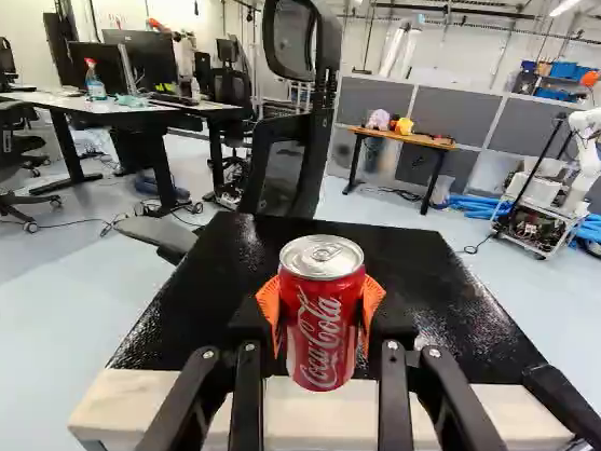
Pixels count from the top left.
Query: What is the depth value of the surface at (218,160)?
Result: 2360 millimeters
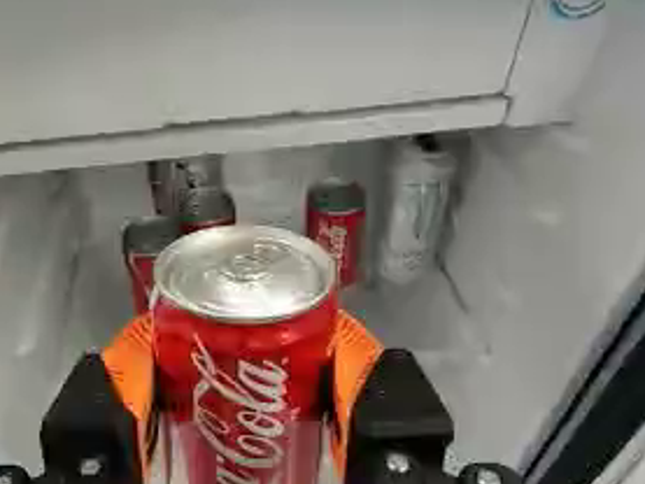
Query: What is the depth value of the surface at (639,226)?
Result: 345 millimeters
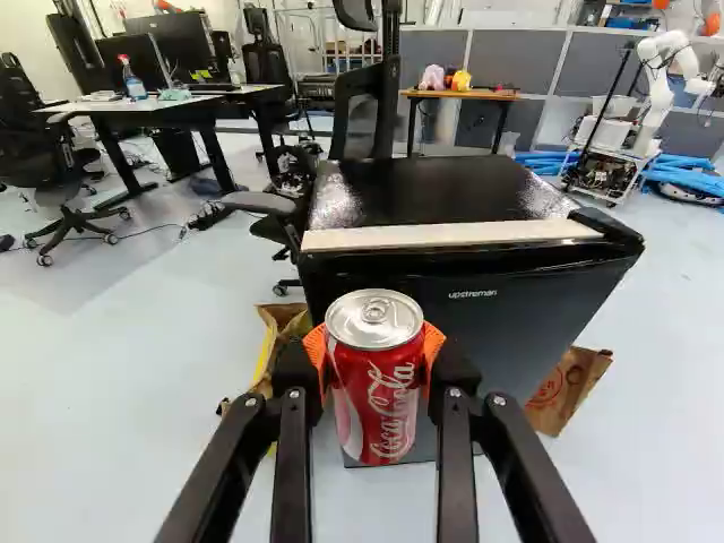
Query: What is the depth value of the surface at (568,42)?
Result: 2258 millimeters
